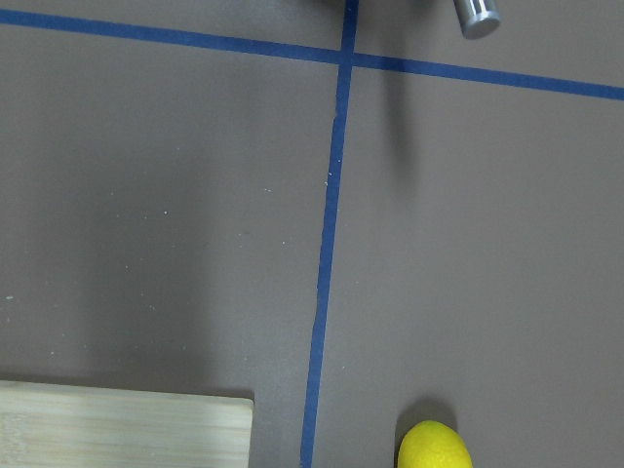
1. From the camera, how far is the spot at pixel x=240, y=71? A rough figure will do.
34 cm
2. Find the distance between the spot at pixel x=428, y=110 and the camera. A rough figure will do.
35 cm
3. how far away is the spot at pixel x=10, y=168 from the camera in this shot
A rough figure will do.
33 cm
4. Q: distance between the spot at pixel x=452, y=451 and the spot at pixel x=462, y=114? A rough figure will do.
25 cm
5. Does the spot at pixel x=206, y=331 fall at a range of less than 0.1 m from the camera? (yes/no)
No
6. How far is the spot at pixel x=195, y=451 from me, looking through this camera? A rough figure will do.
34 cm
